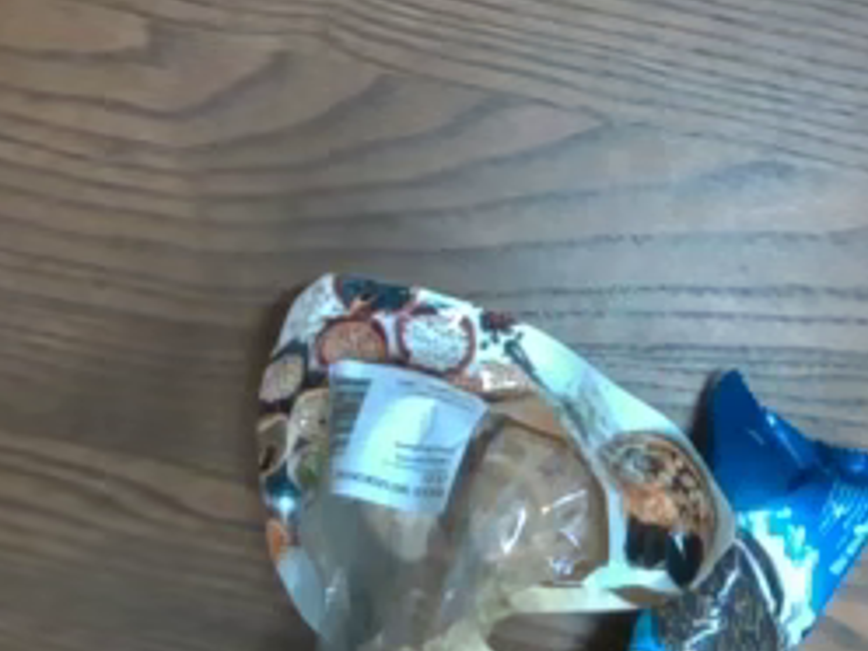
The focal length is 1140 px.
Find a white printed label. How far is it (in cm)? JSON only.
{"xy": [407, 418], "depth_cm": 29.1}
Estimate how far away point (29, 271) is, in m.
0.325
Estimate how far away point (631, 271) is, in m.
0.327
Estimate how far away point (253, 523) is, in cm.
33.2
